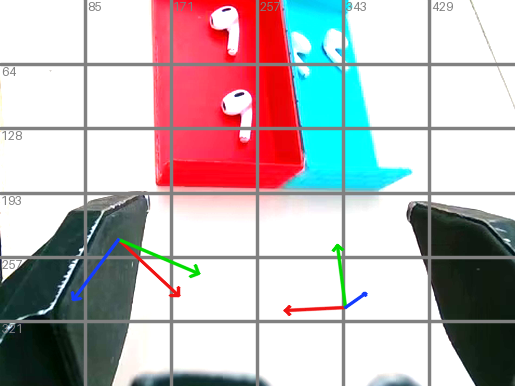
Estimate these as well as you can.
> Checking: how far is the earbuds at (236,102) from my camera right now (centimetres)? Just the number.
24.4
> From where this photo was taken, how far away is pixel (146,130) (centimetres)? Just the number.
23.3
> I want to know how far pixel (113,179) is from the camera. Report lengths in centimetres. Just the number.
21.7
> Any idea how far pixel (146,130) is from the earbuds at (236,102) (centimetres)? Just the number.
5.3
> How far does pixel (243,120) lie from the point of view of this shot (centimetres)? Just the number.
24.9
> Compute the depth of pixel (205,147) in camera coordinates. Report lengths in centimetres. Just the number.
23.8
